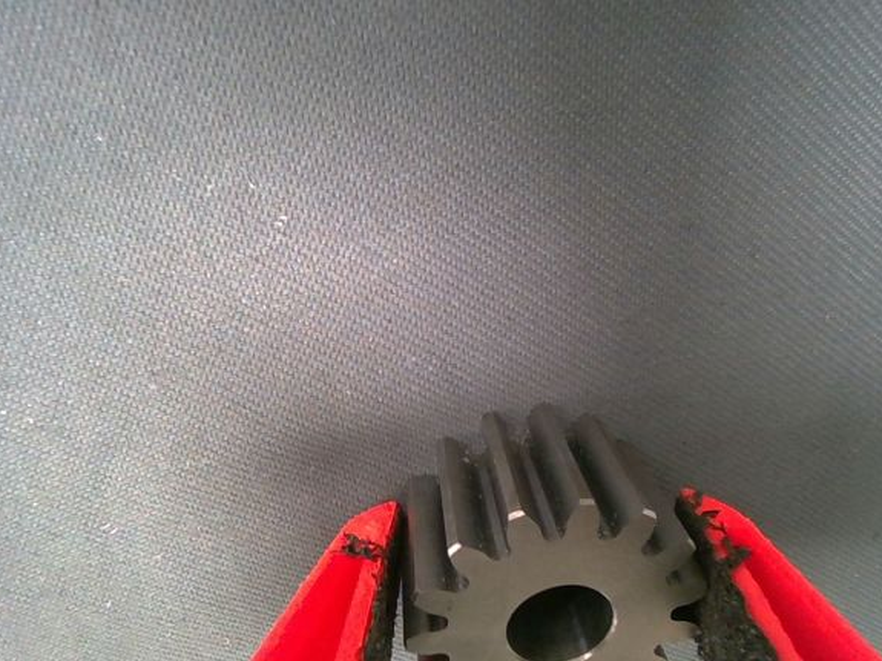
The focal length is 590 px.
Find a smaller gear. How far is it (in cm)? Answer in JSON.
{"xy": [552, 605], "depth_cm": 8.8}
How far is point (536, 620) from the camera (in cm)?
8.7
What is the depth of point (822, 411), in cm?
10.8
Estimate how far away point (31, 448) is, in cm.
9.0
